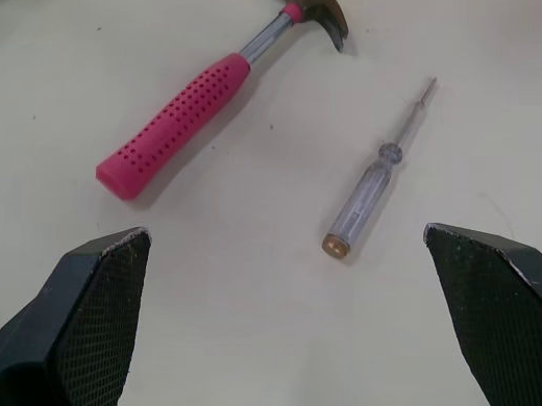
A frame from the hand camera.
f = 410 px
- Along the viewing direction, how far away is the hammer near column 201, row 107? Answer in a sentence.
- Along the camera's viewing axis, the hammer near column 201, row 107 is 21.2 centimetres out.
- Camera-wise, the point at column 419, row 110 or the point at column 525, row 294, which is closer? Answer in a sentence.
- When the point at column 419, row 110 and the point at column 525, row 294 are compared by distance to the camera, the closer is the point at column 525, row 294.
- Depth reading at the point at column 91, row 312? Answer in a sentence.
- Seen from the camera, the point at column 91, row 312 lies at a depth of 6.5 centimetres.
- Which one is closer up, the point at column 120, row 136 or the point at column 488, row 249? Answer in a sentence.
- The point at column 120, row 136 and the point at column 488, row 249 differ in depth, and the closer of them is the point at column 488, row 249.
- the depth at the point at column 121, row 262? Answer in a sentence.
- From where the picture was taken, the point at column 121, row 262 is about 8.1 centimetres away.
